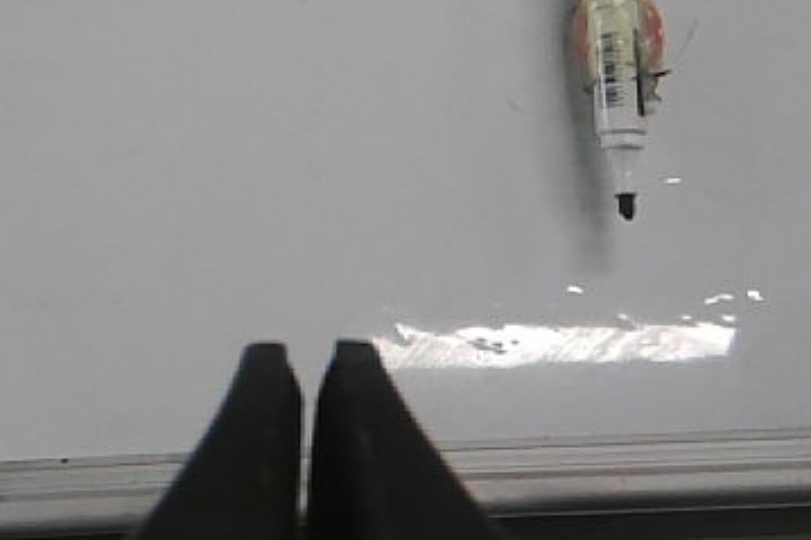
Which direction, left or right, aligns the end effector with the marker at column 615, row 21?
right

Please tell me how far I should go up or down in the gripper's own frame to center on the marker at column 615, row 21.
2.4 centimeters down

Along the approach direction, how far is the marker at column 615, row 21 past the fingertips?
about 23.3 centimeters

